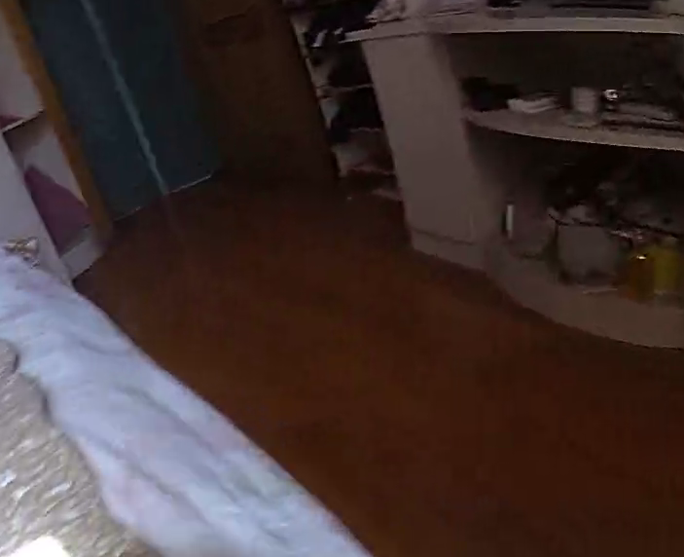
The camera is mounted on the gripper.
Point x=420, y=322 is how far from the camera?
Point x=420, y=322 sits about 1431 millimetres away.
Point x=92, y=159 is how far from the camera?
Point x=92, y=159 sits about 2886 millimetres away.
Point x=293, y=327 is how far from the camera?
Point x=293, y=327 sits about 1553 millimetres away.
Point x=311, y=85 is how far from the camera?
Point x=311, y=85 sits about 2297 millimetres away.
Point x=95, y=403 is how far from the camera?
Point x=95, y=403 sits about 441 millimetres away.
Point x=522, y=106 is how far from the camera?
Point x=522, y=106 sits about 1249 millimetres away.
